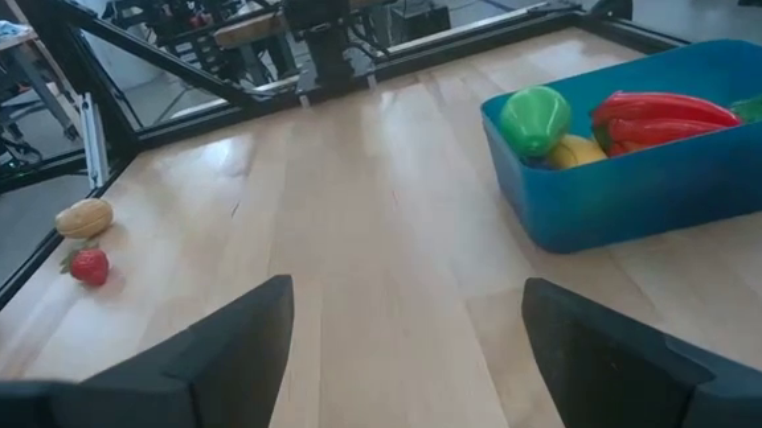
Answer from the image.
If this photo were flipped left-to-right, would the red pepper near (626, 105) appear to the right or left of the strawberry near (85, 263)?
left
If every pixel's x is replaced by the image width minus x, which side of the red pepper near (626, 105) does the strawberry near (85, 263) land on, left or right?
right
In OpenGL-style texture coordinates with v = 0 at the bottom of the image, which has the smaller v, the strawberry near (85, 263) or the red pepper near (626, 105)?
the strawberry
